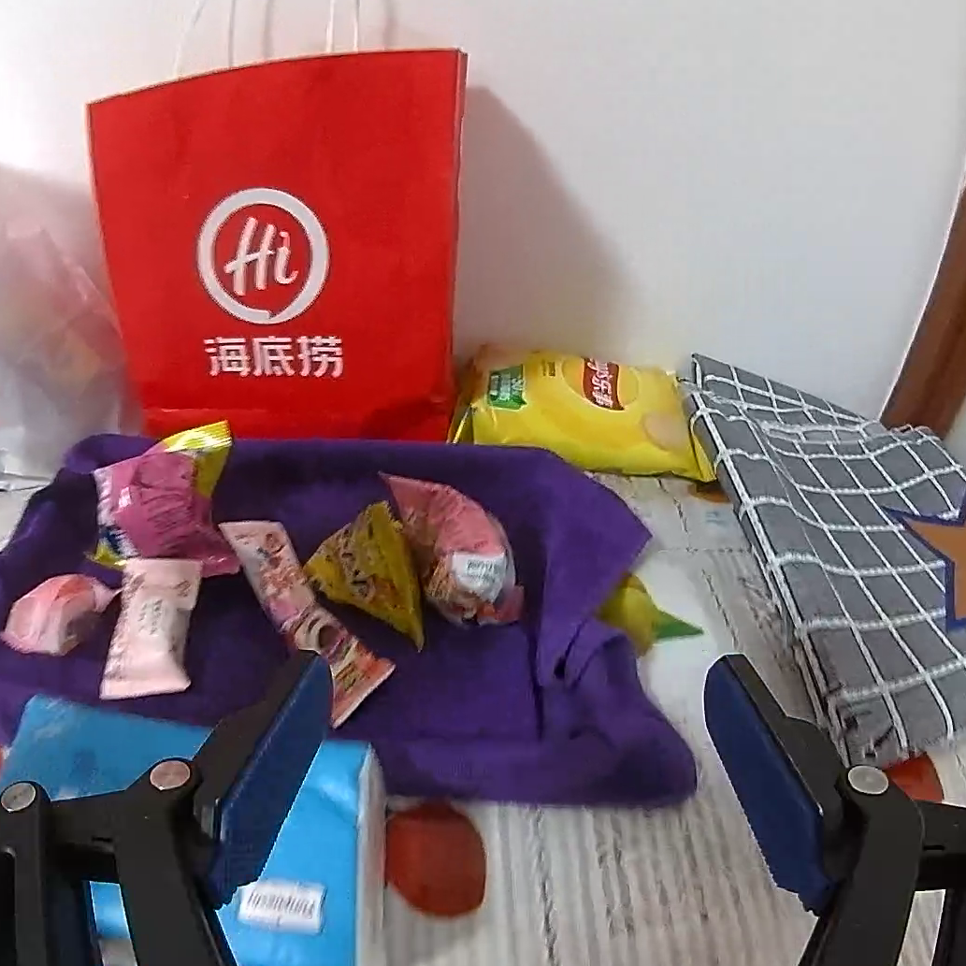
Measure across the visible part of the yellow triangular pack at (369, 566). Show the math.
Physical span ≈ 6.6 cm
Opposite edges: (339, 529), (423, 635)
Span in pixels = √((423 - 339)² + (635 - 529)²) = 135 px
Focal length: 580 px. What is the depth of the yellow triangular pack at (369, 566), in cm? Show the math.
Distance = focal length · physical span / span in pixels = 580 · 6.6 / 135 = 28.4 cm
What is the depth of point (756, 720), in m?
0.085
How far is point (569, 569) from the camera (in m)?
0.292
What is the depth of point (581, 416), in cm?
39.4
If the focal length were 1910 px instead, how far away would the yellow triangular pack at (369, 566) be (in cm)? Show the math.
Distance = focal length · physical span / span in pixels = 1910 · 6.6 / 135 = 93.4 cm
